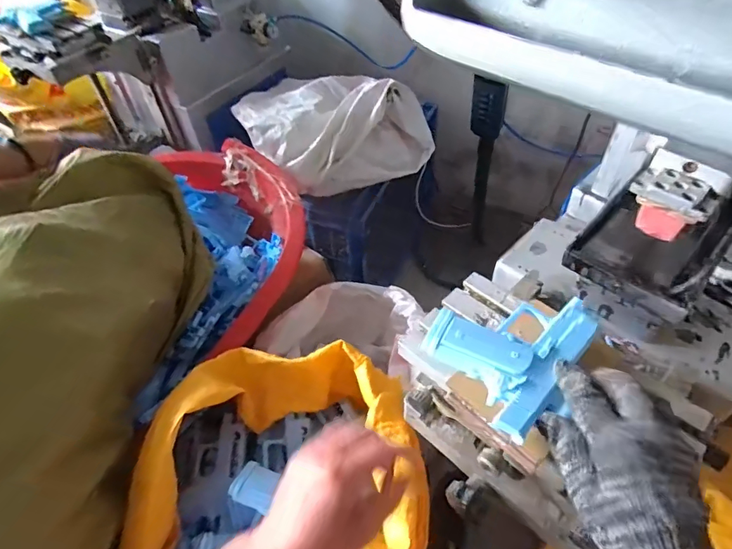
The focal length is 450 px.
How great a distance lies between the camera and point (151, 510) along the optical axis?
0.498m

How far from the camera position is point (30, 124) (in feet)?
4.919

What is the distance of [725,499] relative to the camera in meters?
0.560

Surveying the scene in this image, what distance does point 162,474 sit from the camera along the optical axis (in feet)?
1.661

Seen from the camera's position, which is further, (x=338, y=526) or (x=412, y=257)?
(x=412, y=257)

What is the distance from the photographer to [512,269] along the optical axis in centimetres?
57.5

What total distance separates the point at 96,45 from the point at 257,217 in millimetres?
517

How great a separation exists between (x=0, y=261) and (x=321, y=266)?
2.037 ft

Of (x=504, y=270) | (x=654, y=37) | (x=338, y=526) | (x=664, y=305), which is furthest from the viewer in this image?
(x=504, y=270)

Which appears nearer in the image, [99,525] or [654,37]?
[654,37]

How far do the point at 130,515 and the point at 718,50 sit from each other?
2.010 feet

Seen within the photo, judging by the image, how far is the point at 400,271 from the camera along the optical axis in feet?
6.211

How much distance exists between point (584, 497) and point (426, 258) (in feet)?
5.390

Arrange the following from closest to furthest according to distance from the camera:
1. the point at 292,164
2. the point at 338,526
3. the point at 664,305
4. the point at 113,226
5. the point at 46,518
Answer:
1. the point at 338,526
2. the point at 664,305
3. the point at 46,518
4. the point at 113,226
5. the point at 292,164

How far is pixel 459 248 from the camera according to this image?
186.3cm

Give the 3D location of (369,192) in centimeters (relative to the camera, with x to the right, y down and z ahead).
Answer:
(1.5, -24.9, 136.4)

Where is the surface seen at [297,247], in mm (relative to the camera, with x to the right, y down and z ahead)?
(-131, -53, 890)

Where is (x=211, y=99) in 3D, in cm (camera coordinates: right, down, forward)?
(-45.0, -51.6, 136.3)

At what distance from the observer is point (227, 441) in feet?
1.994

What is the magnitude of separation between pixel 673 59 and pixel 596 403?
22.2 centimetres

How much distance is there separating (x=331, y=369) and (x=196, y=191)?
2.483 ft

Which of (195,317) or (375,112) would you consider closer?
(195,317)

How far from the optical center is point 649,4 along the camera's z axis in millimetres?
150
